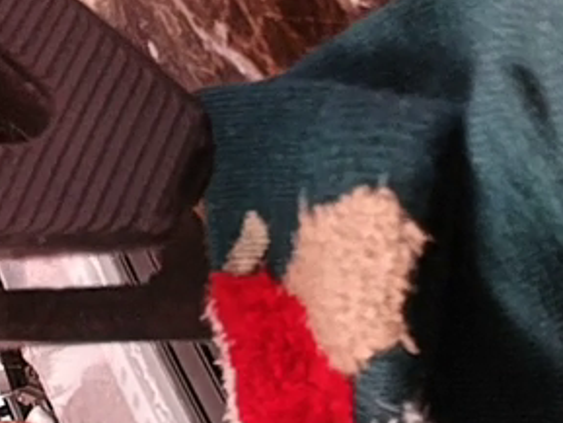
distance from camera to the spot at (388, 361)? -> About 2.4 inches
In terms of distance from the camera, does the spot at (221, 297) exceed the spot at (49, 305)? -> No
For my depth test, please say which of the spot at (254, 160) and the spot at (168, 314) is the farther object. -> The spot at (168, 314)
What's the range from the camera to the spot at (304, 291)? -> About 2.9 inches
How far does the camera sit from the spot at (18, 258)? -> About 2.5 inches
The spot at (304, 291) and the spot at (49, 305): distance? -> About 2.2 inches
